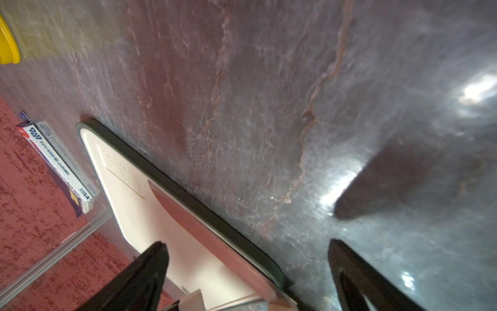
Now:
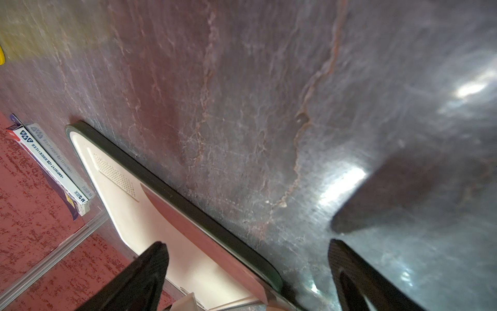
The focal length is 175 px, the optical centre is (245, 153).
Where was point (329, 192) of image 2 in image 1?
[332, 188]
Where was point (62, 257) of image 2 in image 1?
[64, 255]
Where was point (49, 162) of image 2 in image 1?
[56, 159]
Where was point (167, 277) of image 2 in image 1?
[168, 277]
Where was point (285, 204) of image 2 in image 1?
[289, 200]
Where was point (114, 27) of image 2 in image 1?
[132, 30]
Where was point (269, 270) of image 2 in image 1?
[272, 267]
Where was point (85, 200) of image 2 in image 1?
[89, 198]
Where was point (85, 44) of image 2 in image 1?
[102, 45]
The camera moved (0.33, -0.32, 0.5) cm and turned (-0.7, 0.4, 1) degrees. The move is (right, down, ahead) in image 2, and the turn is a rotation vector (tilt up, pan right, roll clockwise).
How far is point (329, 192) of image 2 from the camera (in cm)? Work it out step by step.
In image 1: (332, 188)
Lens distortion: small
Corrected for the turn = (332, 188) rotated by (0.7, -0.4, -1) degrees = (331, 184)
Shift in y = 184 - 192 = -8 px, too small to triangulate
Depth by eye: about 8.8 cm
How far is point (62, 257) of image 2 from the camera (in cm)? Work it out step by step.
In image 1: (64, 255)
Lens distortion: small, but non-square pixels can throw off triangulation
Depth by eye: about 71.2 cm
